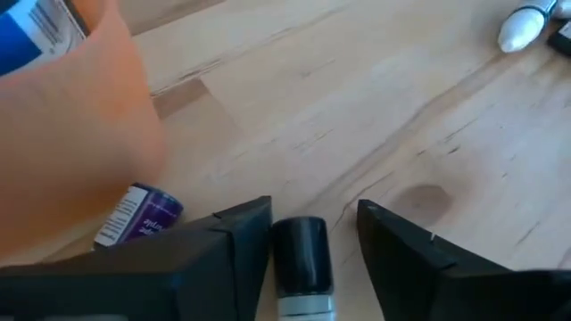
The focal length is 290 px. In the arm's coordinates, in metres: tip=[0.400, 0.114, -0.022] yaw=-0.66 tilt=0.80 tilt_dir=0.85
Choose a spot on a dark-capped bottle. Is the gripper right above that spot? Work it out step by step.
Dark-capped bottle: at (300, 267)
Going straight down, the gripper lands at: (319, 209)
Gap right in the picture ~ -0.008 m
Gap up in the picture ~ -0.022 m
Picture right, in the arm's axes = (cos(yaw), sin(yaw)) = (cos(-0.66), sin(-0.66)) = (0.790, -0.613)
Picture up, in the arm's axes = (-sin(yaw), cos(yaw)) = (0.613, 0.790)
Move = gap right * picture right + gap up * picture up = -0.008 * (0.790, -0.613) + (-0.022) * (0.613, 0.790) = (-0.020, -0.012) m
Goal = tip + move = (0.400, 0.114) + (-0.020, -0.012) = (0.380, 0.102) m
Length of the move = sqrt((-0.020)**2 + (-0.012)**2) = 0.023 m
Lined up (within 0.02 m)? 0.023 >= 0.02, so no
